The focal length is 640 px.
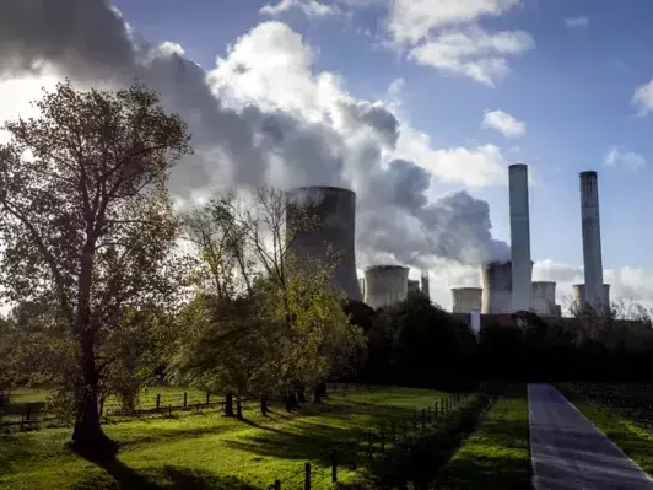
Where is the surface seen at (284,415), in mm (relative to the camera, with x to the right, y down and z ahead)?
(-2211, 8891, 33211)

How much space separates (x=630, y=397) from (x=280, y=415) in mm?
26054

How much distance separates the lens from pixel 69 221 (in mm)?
20305

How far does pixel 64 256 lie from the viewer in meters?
19.8

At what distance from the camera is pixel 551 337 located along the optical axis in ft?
250

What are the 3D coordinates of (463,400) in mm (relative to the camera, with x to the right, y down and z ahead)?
(8919, 10170, 41814)

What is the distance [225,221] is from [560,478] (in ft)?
77.2

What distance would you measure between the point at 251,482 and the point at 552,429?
563 inches

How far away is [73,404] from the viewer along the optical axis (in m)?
19.1

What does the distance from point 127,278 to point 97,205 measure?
2909 millimetres

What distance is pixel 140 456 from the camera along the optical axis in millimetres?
20103

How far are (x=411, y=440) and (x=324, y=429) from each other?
611 cm

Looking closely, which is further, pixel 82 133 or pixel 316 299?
pixel 316 299

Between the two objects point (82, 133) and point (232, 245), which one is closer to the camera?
point (82, 133)

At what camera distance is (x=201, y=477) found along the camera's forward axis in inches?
677

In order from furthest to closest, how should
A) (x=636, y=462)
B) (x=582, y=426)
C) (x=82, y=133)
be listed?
(x=582, y=426)
(x=82, y=133)
(x=636, y=462)

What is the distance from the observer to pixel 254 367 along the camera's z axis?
1114 inches

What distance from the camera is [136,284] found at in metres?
20.1

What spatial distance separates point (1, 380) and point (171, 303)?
16361mm

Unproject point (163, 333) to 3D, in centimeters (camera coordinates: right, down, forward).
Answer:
(-539, 293, 2104)

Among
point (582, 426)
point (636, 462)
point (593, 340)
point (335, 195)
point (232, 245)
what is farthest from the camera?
point (593, 340)

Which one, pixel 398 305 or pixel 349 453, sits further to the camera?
pixel 398 305

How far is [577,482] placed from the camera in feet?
49.9
